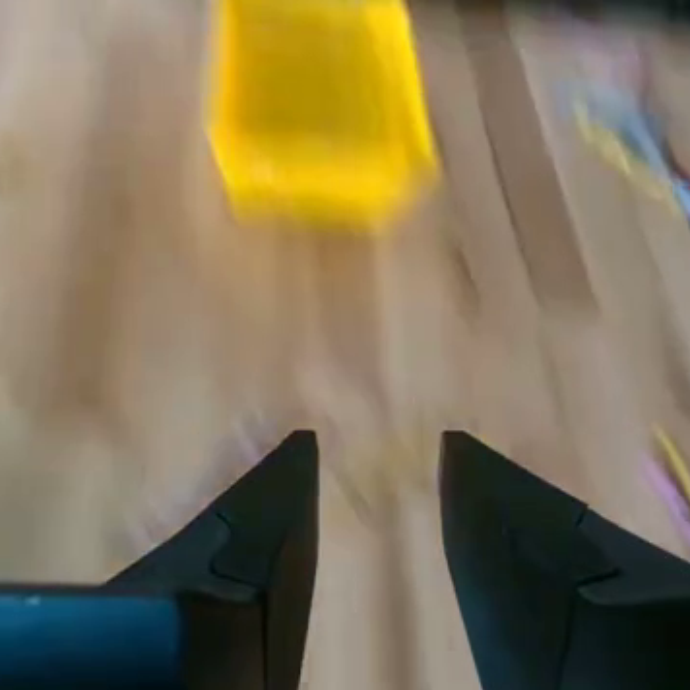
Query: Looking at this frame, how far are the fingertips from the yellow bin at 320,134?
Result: 316 millimeters
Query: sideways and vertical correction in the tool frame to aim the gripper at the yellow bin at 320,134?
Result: 16 millimeters left, then 51 millimeters up
